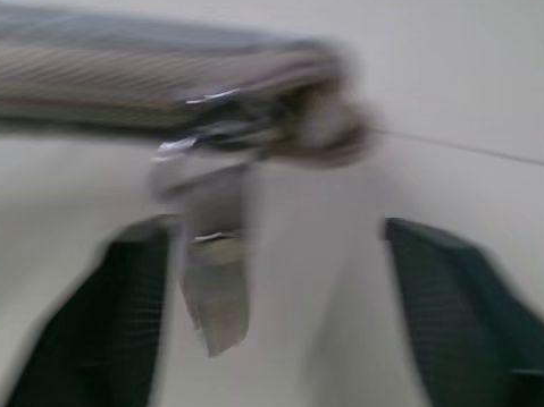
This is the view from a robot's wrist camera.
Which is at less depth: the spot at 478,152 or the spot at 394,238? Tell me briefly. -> The spot at 394,238, it seems.
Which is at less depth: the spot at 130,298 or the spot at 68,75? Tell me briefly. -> The spot at 130,298, it seems.
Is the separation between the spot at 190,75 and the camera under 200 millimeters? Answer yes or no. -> Yes
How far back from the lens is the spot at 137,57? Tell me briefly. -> Around 94 millimeters.
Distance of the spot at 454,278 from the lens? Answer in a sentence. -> I'd estimate 75 millimeters.
